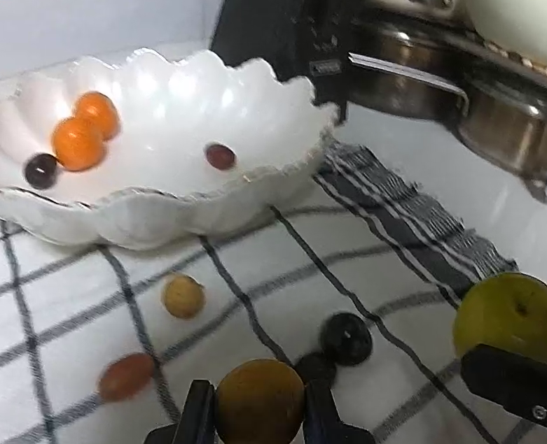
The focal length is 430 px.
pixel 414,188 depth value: 362 millimetres
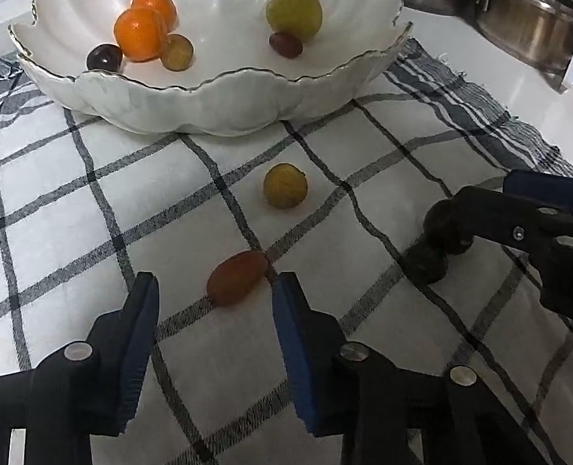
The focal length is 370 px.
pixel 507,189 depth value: 169 millimetres
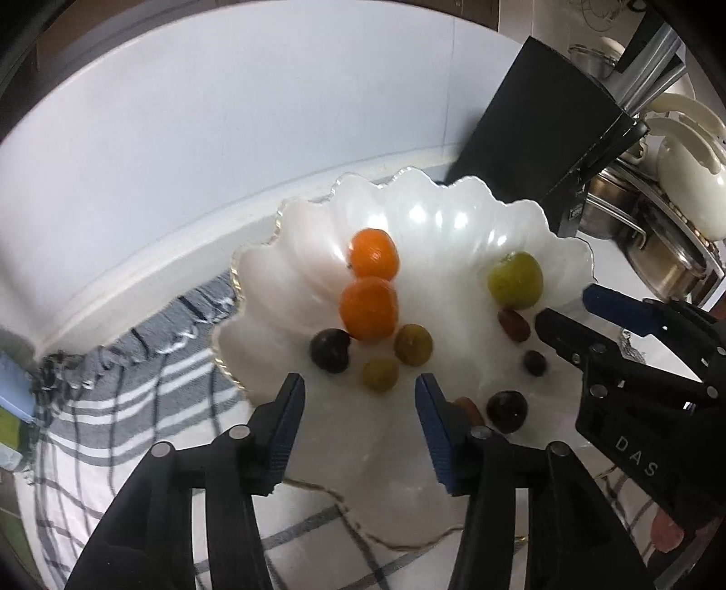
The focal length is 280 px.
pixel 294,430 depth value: 94 millimetres
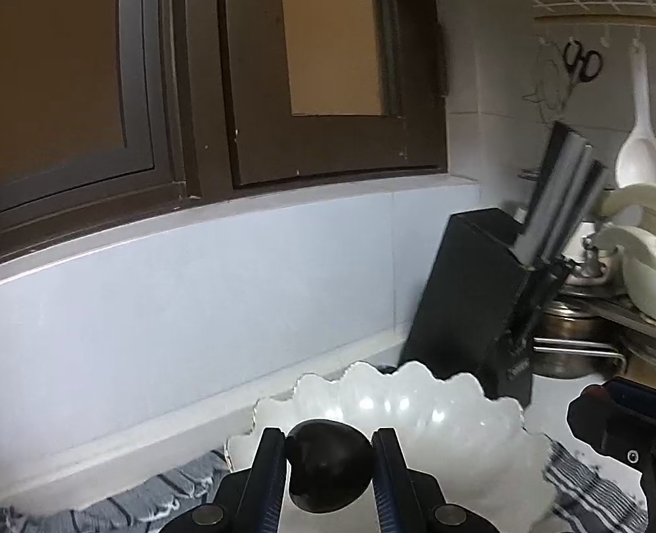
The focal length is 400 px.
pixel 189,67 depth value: 388 millimetres
